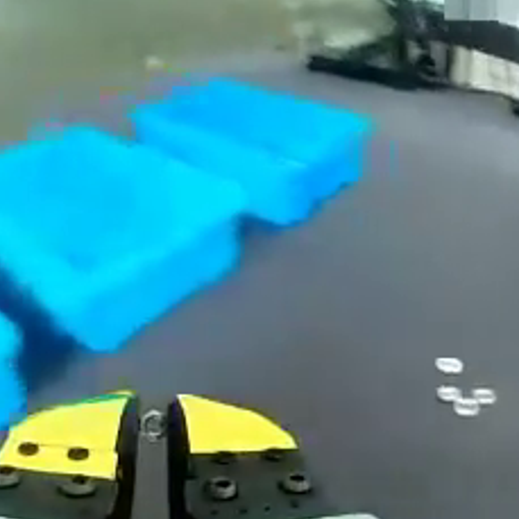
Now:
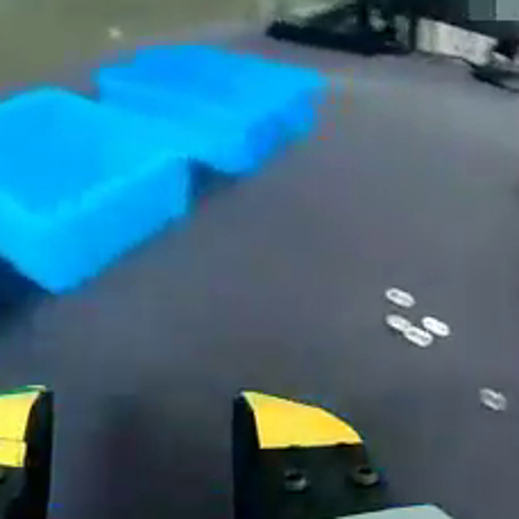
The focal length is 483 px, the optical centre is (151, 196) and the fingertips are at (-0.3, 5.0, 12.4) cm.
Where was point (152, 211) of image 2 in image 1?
[198, 266]
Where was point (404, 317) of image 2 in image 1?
[454, 387]
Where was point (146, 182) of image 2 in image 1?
[192, 240]
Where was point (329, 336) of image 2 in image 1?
[378, 407]
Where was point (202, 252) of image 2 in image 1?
[249, 312]
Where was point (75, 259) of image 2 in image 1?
[120, 316]
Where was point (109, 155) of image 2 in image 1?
[152, 209]
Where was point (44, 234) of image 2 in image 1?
[87, 292]
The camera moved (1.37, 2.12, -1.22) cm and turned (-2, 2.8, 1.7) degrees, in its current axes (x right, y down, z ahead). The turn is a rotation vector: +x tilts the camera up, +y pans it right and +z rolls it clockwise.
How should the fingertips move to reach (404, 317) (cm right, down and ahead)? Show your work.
Same point in image 1: (454, 387)
Lens distortion: too large to triangulate
Depth by eye ≈ 21.7 cm
Right of the camera ≈ 13.0 cm
Down from the camera ≈ 6.2 cm
Offset = (right, down, depth) - fingertips = (13.0, 6.2, 21.7) - (-0.3, 5.0, 12.4) = (13.3, 1.2, 9.3) cm
Would closing now pinch that exact spot? no
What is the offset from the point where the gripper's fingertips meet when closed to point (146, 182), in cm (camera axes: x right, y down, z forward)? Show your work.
Same point in image 1: (192, 240)
Lens distortion: small
Without the rotation = (192, 240) rotated by (2, -2.8, -1.7) degrees = (169, 222)
Parallax in y = 222 - 182 = 40 px
Pixels from centre = 222 - 196 = 26 px
Depth = (focal length × move down - pixels from centre × move ahead) / parallax = (483 × 2.12 - 26 × (-1.22)) / 40 = (1023.96 - (-31.72)) / 40 = 1055.68 / 40 = 26.4 cm
Right of the camera = (x - centre x) × depth / focal length = (146 - 151) × 26.4 / 483 = -0.3 cm
Down from the camera = (y - centre y) × depth / focal length = (182 - 196) × 26.4 / 483 = -0.8 cm
Offset = (right, down, depth) - fingertips = (-0.3, -0.8, 26.4) - (-0.3, 5.0, 12.4) = (0.0, -5.8, 14.0) cm
Would closing now pinch that exact spot? no
